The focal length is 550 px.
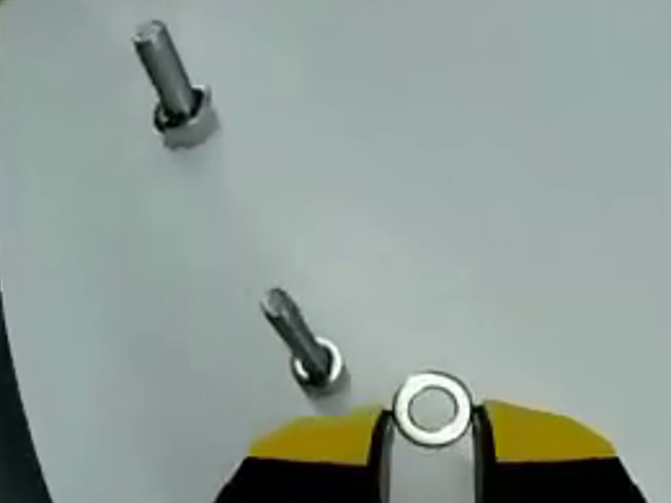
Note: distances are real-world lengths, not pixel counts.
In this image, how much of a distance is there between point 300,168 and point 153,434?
147 mm

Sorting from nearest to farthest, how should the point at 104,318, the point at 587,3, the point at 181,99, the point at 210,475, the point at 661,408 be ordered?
1. the point at 661,408
2. the point at 210,475
3. the point at 104,318
4. the point at 181,99
5. the point at 587,3

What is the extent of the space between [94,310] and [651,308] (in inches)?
9.96

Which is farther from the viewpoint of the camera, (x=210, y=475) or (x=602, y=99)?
(x=602, y=99)

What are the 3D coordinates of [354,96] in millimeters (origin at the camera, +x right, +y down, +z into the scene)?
(10, -86, 297)

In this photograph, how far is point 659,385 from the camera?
179 millimetres

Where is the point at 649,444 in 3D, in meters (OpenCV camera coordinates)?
(0.111, 0.076, 0.169)

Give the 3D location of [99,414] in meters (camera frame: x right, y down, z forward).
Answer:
(-0.106, 0.075, 0.222)

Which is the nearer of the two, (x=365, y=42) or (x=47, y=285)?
(x=47, y=285)

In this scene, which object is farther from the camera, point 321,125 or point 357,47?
point 357,47

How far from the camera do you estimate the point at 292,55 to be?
0.330 m

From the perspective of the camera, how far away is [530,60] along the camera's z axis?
11.28 inches

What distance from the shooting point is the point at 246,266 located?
249 mm

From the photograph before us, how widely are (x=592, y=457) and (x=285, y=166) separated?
22.0 centimetres

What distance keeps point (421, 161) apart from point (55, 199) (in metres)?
0.217

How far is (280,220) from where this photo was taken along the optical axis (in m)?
0.260

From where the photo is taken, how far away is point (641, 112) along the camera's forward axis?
0.250 m

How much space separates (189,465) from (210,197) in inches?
5.31

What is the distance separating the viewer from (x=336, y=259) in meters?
0.242

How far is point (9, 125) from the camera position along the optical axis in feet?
1.184

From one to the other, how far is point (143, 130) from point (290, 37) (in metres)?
0.114

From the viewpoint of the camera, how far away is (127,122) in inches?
12.82

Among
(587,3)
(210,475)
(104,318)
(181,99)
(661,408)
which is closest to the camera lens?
(661,408)
